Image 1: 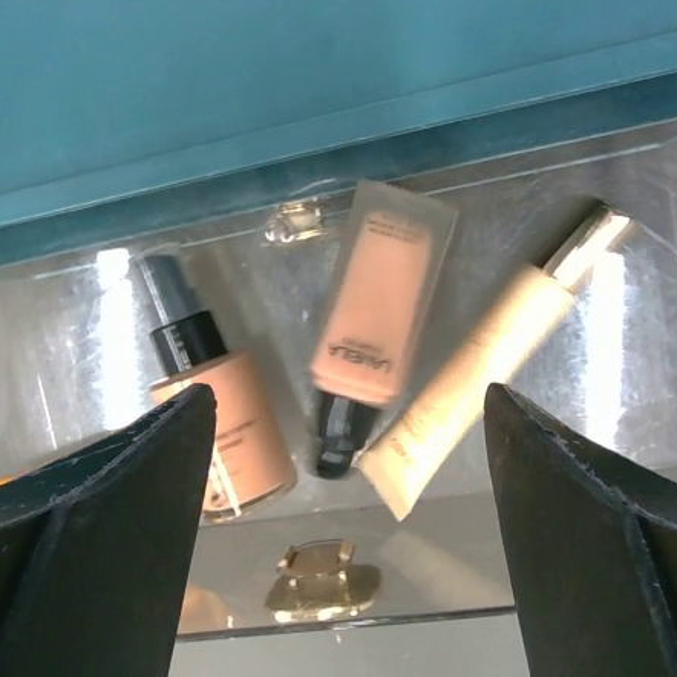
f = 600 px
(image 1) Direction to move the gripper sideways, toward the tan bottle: right.
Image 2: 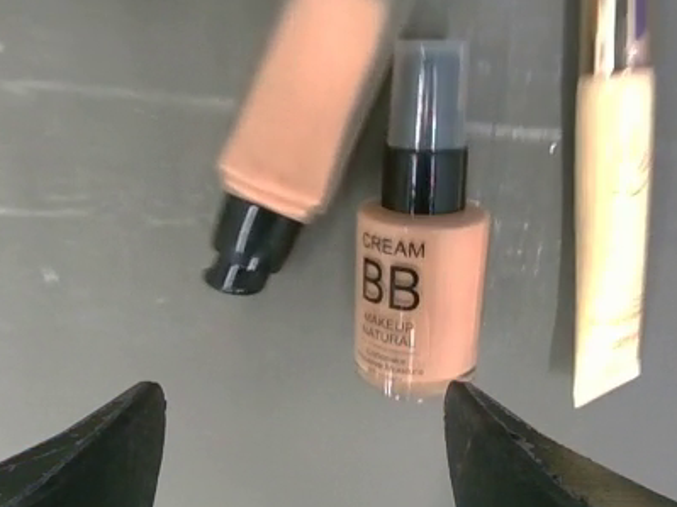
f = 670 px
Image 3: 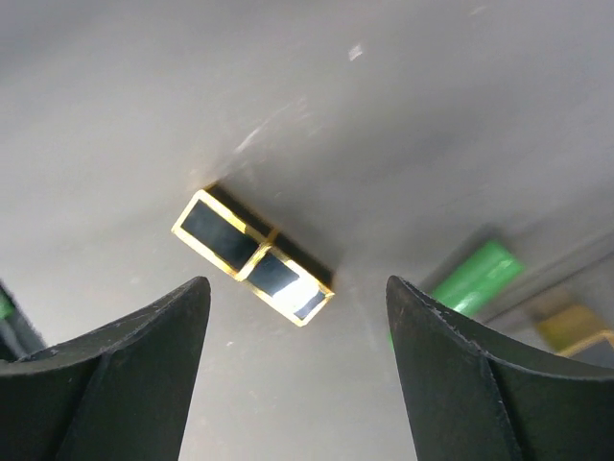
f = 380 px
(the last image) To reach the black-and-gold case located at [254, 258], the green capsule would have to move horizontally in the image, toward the left.
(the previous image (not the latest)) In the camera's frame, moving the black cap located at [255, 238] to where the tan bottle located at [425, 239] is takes 4.5 cm right, 0.2 cm down and 1.6 cm back.
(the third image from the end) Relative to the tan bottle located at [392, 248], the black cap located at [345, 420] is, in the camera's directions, 1.6 cm left, 5.9 cm down and 0.4 cm forward.
